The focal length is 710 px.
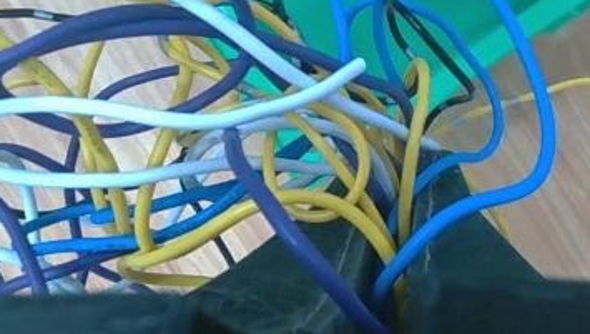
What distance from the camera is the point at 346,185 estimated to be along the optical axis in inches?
4.16

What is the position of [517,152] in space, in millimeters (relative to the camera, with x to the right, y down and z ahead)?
(111, -7, 345)

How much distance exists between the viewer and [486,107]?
0.344 m

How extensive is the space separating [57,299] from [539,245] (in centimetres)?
33.6

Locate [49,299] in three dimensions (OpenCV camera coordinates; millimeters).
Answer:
(-11, 6, 38)

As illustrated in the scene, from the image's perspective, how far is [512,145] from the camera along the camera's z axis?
0.345 meters

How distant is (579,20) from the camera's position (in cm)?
34.0

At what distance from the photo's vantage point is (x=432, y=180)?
0.119 metres

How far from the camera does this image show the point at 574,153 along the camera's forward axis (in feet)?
1.121

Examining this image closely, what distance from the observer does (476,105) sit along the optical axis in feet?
1.135

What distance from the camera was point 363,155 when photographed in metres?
0.102

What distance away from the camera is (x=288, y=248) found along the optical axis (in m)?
0.093

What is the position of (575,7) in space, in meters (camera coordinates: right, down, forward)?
(0.113, -0.064, 0.268)
